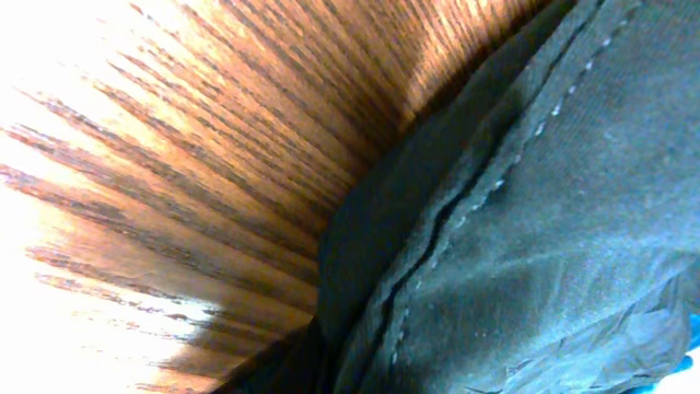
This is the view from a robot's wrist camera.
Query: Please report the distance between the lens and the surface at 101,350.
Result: The surface at 101,350 sits about 6.7 cm away.
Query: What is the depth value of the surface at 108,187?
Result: 5.1 cm or so.
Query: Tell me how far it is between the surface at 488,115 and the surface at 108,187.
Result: Approximately 6.5 cm.
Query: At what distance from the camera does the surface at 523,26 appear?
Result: About 7.0 cm from the camera.
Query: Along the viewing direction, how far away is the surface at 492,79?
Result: Its depth is about 6.8 cm.
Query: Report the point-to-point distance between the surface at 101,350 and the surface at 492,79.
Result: ~9.1 cm
